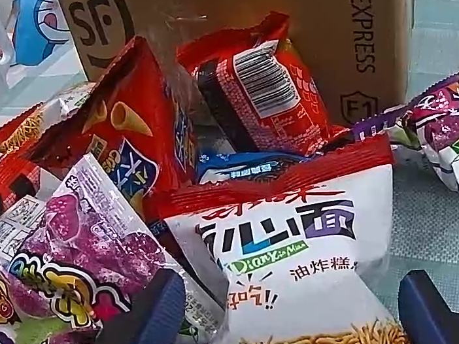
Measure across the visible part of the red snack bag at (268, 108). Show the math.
Real span ≈ 6.2 cm
Endpoints: (228, 28), (291, 152)
Span in the image = √((291 - 228)² + (152 - 28)²) = 139 px
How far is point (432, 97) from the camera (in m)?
0.156
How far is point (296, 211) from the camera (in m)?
0.113
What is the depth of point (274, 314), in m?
0.093
